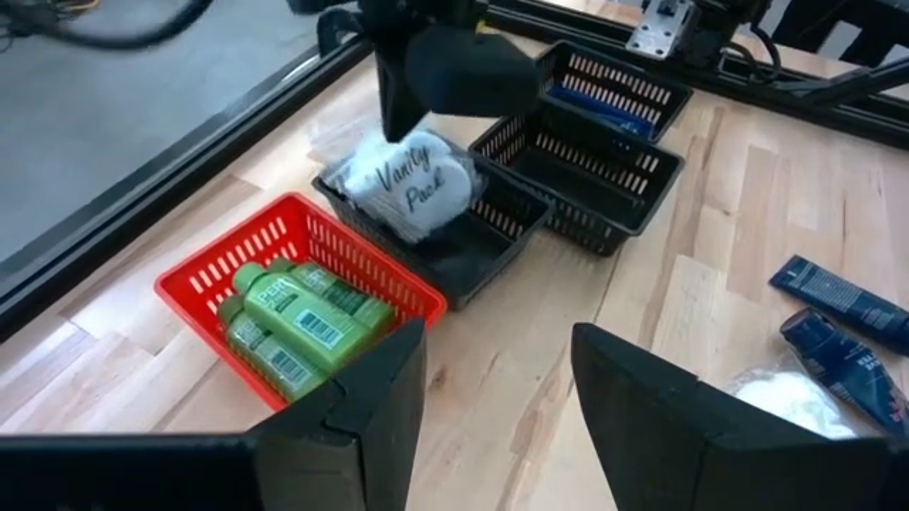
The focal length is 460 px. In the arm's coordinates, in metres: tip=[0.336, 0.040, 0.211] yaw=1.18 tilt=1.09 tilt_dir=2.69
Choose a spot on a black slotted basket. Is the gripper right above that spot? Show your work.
Black slotted basket: at (483, 249)
Where the gripper would land: below the picture
Error right in the picture ≈ 0.031 m
Error up in the picture ≈ 0.205 m
Picture right, in the arm's axes = (cos(yaw), sin(yaw)) = (cos(1.18), sin(1.18)) = (0.381, 0.925)
Picture up, in the arm's axes = (-sin(yaw), cos(yaw)) = (-0.925, 0.381)
Move = error right * picture right + error up * picture up = 0.031 * (0.381, 0.925) + 0.205 * (-0.925, 0.381) = (-0.178, 0.107) m
New position = tip + move = (0.336, 0.040) + (-0.178, 0.107) = (0.158, 0.147) m
Distance to move = sqrt((-0.178)^2 + 0.107^2) = 0.208 m
Lined up (within 0.02 m)? 0.208 >= 0.02, so no
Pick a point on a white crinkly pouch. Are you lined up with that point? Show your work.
White crinkly pouch: at (412, 179)
Where the gripper would land: below the picture
Error right in the picture ≈ -0.030 m
Error up in the picture ≈ 0.220 m
Picture right, in the arm's axes = (cos(yaw), sin(yaw)) = (cos(1.18), sin(1.18)) = (0.381, 0.925)
Picture up, in the arm's axes = (-sin(yaw), cos(yaw)) = (-0.925, 0.381)
Move = error right * picture right + error up * picture up = -0.030 * (0.381, 0.925) + 0.220 * (-0.925, 0.381) = (-0.215, 0.056) m
New position = tip + move = (0.336, 0.040) + (-0.215, 0.056) = (0.121, 0.096) m
Distance to move = sqrt((-0.215)^2 + 0.056^2) = 0.222 m
Lined up (within 0.02 m)? 0.222 >= 0.02, so no
